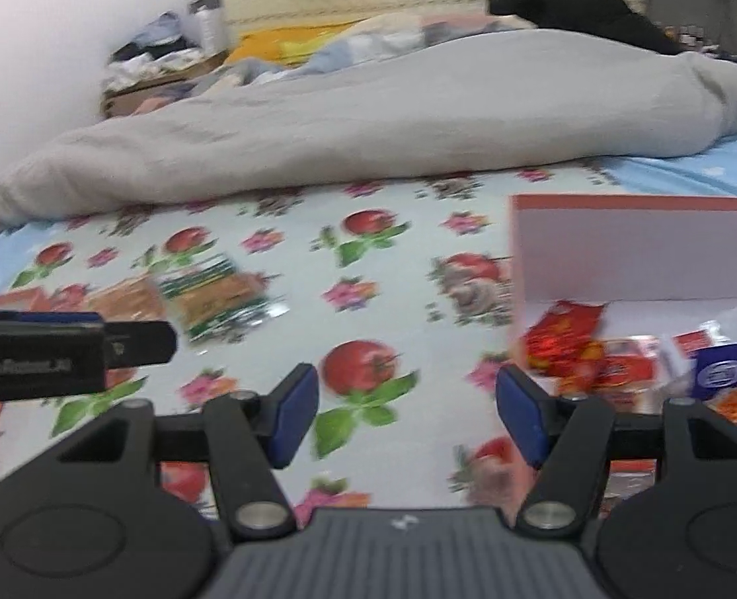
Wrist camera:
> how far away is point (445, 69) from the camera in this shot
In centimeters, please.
84.4 cm.
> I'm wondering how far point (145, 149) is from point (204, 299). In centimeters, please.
39.7 cm.
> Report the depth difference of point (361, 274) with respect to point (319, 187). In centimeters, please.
-18.9 cm.
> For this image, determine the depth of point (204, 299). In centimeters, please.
51.5 cm.
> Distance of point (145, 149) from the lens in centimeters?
74.6 cm.
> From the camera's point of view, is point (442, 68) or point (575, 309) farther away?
Point (442, 68).
